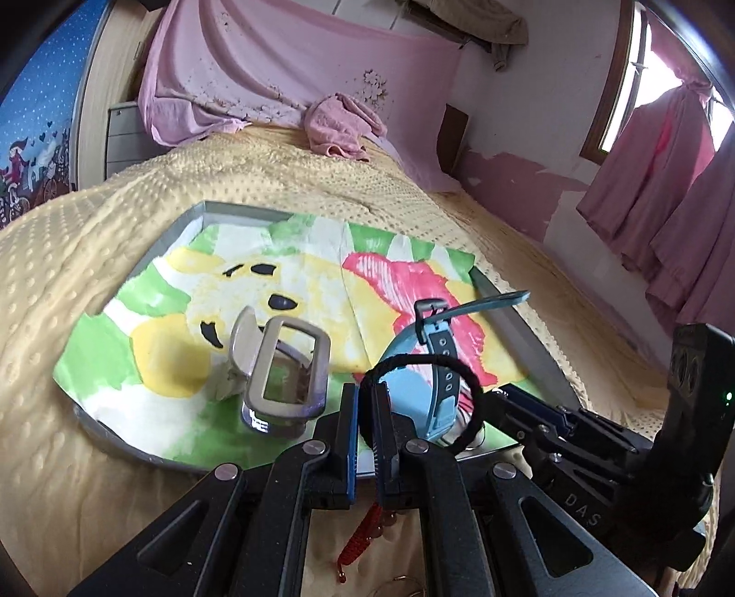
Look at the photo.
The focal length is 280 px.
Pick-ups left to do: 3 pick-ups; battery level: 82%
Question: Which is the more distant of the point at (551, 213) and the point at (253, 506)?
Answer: The point at (551, 213).

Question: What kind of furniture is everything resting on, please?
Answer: A bed with a yellowish cover

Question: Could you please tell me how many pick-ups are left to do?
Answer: There are 3 pick-ups left to do.

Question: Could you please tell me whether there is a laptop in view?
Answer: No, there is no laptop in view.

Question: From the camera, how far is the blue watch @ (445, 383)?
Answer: 13.4 cm.

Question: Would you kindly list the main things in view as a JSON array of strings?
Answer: ["tray", "blue watch", "beige claw hair clip", "black hair tie", "red beaded item", "pink curtains", "black gripper"]

